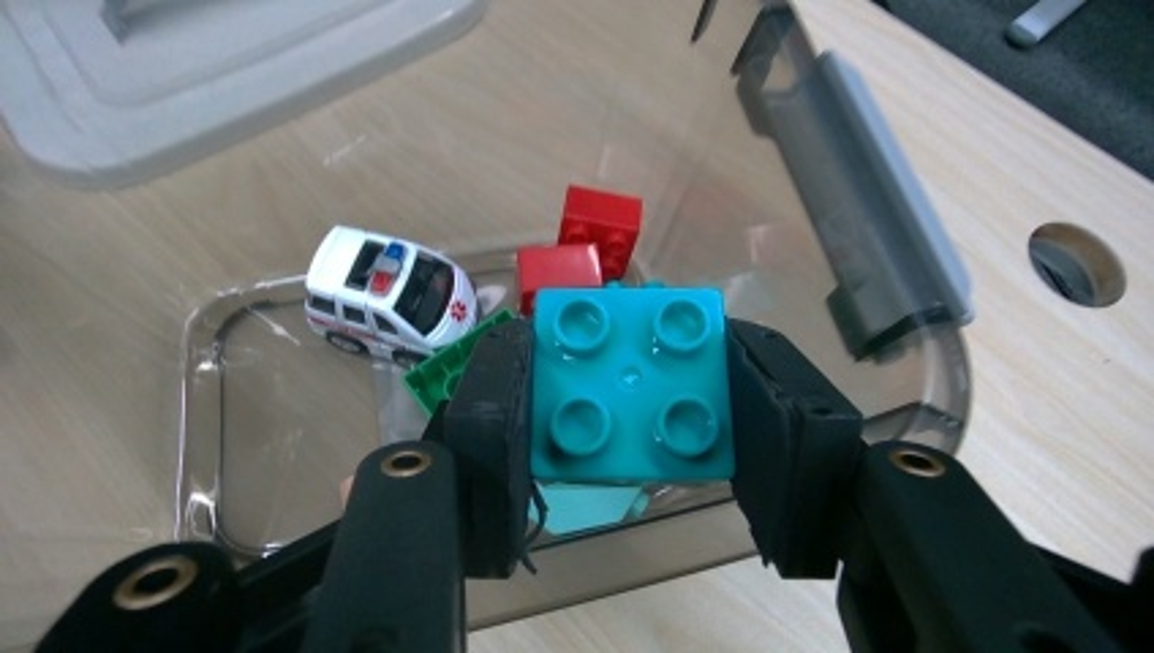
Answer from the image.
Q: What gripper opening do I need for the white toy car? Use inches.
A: Maybe 2.4 inches.
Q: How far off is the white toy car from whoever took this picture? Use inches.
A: The white toy car sits about 8.3 inches away.
